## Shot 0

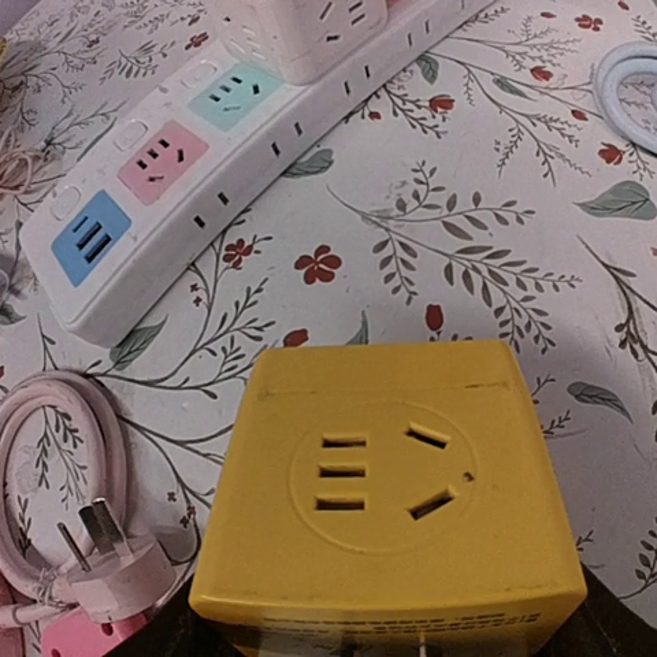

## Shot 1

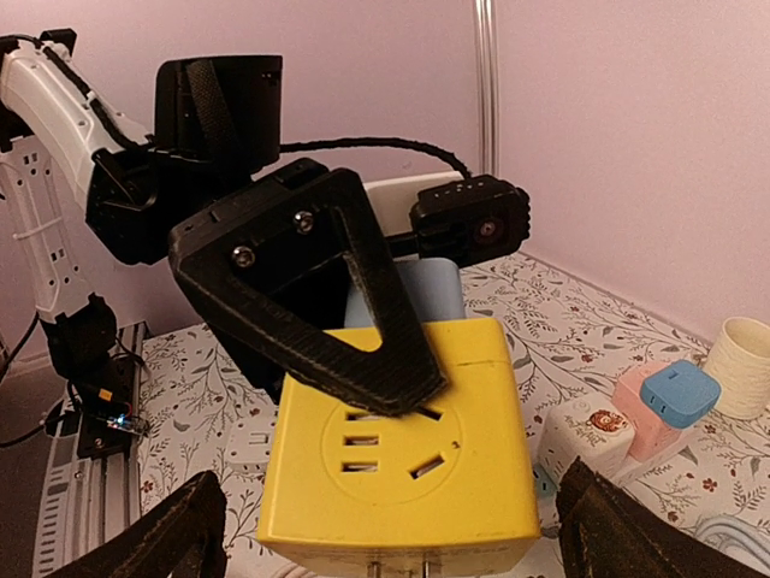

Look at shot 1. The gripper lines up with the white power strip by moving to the left.
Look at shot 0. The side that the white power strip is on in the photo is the left.
